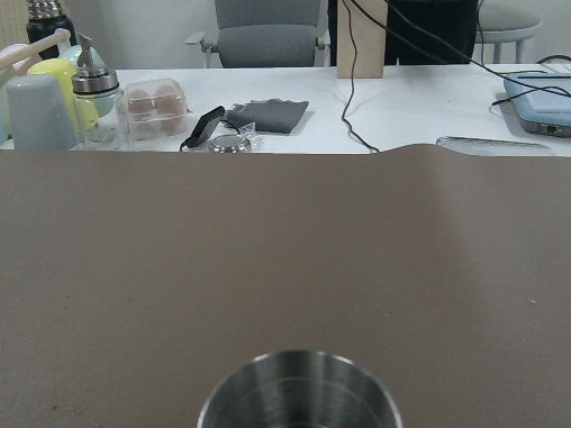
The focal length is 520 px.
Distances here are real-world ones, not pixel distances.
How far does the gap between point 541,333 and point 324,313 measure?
12.3 cm

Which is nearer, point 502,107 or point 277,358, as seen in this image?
point 277,358

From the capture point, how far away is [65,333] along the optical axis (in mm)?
315

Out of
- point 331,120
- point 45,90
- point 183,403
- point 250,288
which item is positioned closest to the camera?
point 183,403

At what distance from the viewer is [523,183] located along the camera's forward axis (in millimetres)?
452

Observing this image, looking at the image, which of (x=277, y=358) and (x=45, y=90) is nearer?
(x=277, y=358)

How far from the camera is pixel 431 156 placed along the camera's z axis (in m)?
0.497

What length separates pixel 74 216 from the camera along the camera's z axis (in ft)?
1.430

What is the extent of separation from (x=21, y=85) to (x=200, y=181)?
0.874 ft

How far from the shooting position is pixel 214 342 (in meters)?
0.305

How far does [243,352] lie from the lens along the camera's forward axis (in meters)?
0.299

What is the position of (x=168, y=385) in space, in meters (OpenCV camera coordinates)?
(-0.063, 0.092, 0.279)

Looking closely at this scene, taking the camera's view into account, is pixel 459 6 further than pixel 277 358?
Yes

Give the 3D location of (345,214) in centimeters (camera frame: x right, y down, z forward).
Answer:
(4.8, 0.0, 42.2)

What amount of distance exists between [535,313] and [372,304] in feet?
0.312

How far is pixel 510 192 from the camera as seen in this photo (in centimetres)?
44.0

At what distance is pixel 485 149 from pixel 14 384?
0.593 m

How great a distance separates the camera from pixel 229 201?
44.6 centimetres

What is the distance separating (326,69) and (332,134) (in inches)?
14.18

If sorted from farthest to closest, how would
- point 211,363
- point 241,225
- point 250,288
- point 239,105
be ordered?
point 239,105 → point 241,225 → point 250,288 → point 211,363

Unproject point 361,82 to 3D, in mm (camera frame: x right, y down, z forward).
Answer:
(151, -262, 1048)

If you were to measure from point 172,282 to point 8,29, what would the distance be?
7.234ft

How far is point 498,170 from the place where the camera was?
0.475 metres
